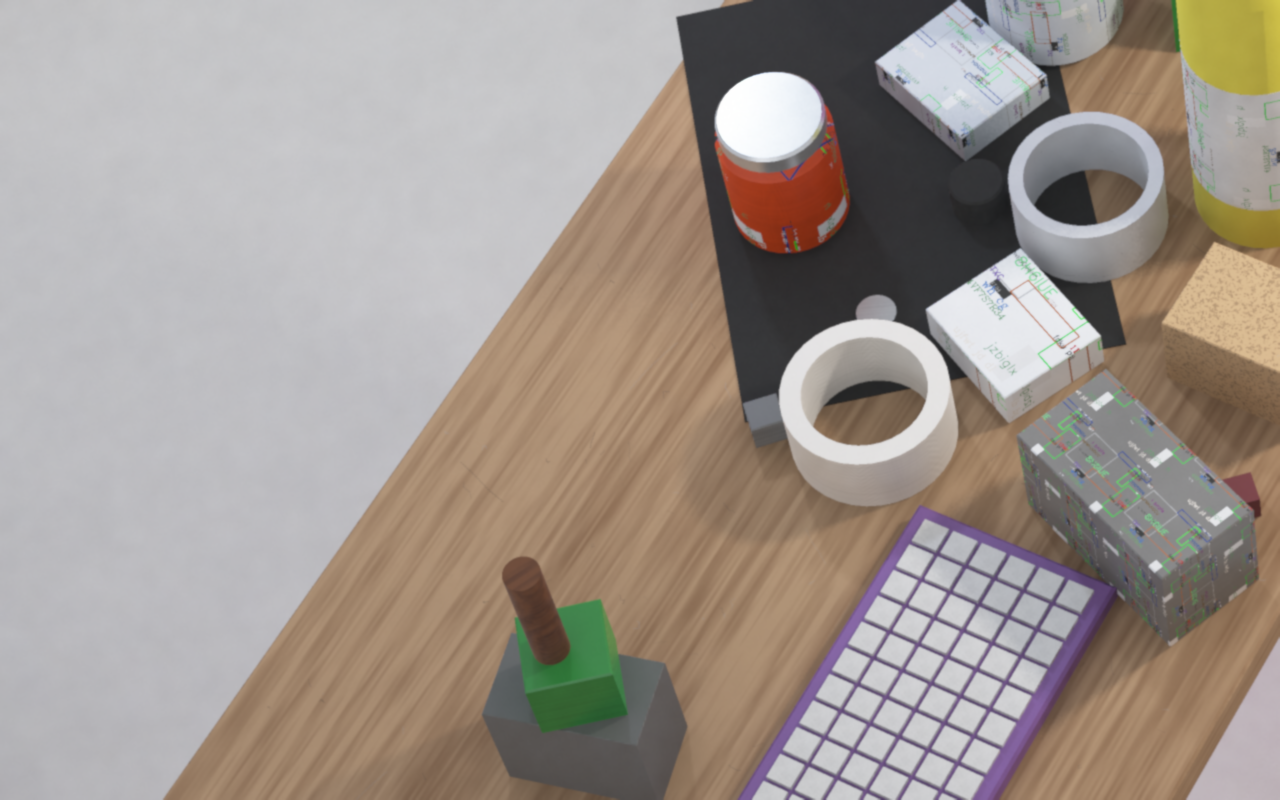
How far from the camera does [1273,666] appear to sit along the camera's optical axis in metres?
3.201

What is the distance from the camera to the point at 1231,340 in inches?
86.94

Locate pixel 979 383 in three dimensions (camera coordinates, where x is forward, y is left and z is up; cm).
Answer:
(228.2, -20.3, 1.0)

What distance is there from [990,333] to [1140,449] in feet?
0.510

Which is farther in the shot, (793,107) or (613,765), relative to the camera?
(793,107)

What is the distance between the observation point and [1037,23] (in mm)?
2370

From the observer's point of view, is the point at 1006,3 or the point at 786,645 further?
the point at 1006,3

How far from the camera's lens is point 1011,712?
2.153 m

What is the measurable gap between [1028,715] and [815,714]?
121 mm

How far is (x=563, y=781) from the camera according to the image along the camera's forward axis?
2.189 meters

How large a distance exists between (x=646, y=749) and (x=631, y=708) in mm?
26

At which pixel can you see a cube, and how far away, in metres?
[578,675], 2.087 metres

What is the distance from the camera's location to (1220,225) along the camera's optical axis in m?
2.311

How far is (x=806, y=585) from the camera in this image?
224.1cm

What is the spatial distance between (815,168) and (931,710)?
35.1cm

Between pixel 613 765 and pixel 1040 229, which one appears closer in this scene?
pixel 613 765

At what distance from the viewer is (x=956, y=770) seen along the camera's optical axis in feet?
7.020

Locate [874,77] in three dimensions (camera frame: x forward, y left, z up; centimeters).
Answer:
(243.1, -15.0, 20.6)
